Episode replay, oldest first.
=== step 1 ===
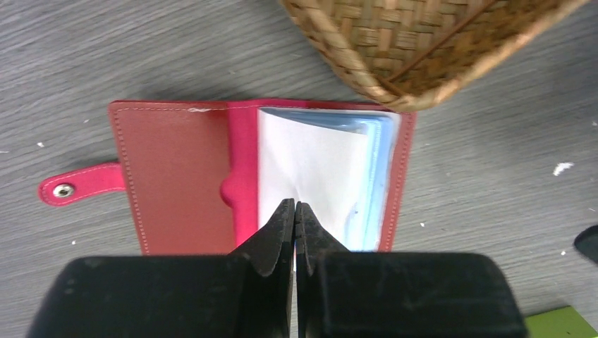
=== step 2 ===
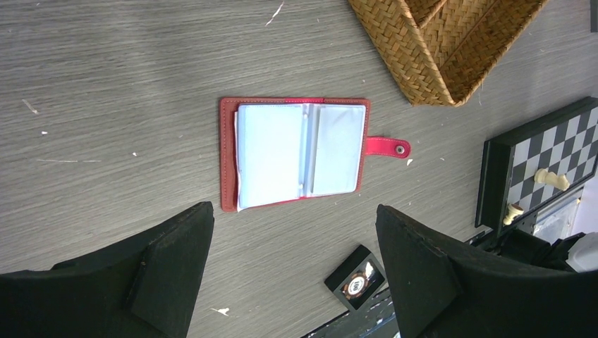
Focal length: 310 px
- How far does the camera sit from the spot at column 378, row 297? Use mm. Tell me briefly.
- Approximately 445 millimetres.
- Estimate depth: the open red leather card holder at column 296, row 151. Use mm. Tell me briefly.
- About 301 millimetres from the camera.
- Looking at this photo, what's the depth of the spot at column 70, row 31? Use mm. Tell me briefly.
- Somewhere near 195 millimetres.
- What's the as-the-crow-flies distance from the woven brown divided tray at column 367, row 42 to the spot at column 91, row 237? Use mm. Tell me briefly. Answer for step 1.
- Estimated: 218 millimetres.
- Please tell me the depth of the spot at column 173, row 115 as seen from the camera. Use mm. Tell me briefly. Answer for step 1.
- Around 155 millimetres.
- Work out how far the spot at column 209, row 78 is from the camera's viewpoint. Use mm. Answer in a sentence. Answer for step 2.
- I'd estimate 244 millimetres.
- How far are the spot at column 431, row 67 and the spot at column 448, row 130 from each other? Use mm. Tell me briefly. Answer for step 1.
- 48 millimetres or so.
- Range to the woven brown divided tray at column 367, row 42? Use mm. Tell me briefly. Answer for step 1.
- 149 millimetres or so.
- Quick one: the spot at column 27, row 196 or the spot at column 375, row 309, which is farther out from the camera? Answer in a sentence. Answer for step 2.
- The farther one is the spot at column 375, row 309.
